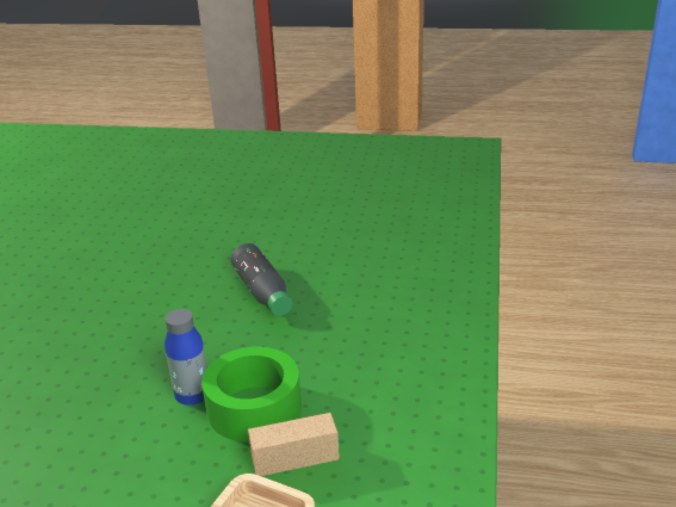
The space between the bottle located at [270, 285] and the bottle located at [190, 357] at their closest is 0.139 meters.
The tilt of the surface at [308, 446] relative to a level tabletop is 90 deg.
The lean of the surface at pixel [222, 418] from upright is 0 deg.
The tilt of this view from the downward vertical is 59 deg.
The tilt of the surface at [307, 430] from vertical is 90 deg.
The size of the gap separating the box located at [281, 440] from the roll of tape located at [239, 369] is 0.021 meters.
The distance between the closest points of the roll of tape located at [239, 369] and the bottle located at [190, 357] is 0.006 meters.
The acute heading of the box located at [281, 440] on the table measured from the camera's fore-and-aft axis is 78 deg.
